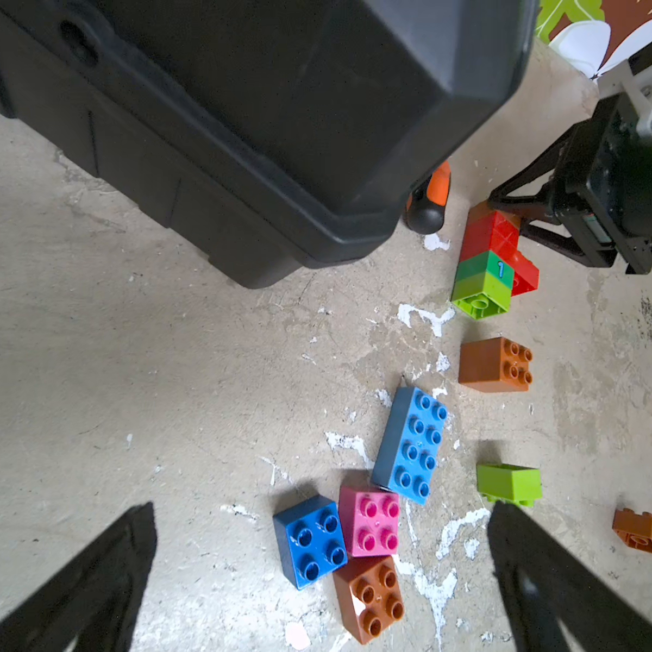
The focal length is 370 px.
Looking at the lime brick located at (508, 482) and the tipped brown brick located at (641, 531), the one lying farther from the gripper's fingertips is the tipped brown brick.
Of the two objects the long blue brick located at (412, 443) and the pink brick located at (369, 522), the closer one to the fingertips is the pink brick.
